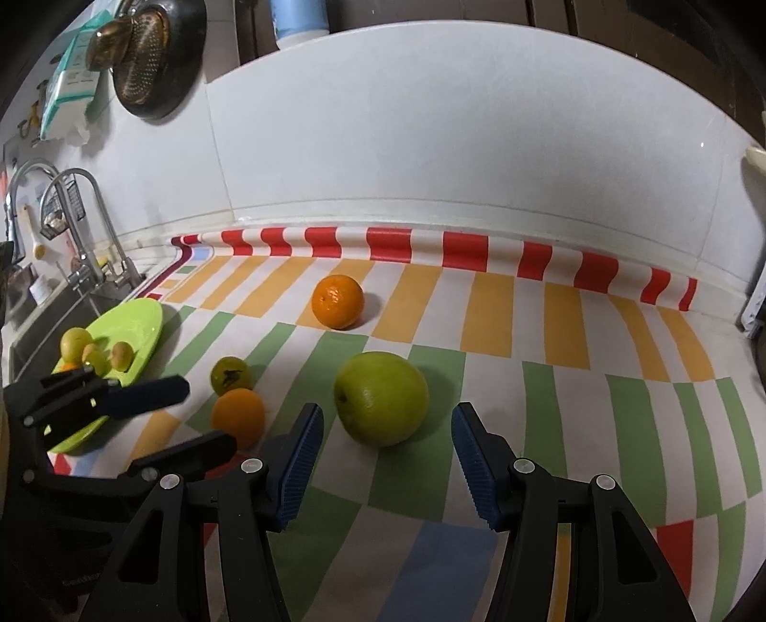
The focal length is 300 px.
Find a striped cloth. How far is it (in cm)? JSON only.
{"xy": [578, 357], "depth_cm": 18.4}
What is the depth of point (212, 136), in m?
0.264
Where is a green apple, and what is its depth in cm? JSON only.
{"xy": [381, 392], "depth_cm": 13.0}
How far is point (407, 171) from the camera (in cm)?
25.3
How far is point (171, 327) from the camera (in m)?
0.253
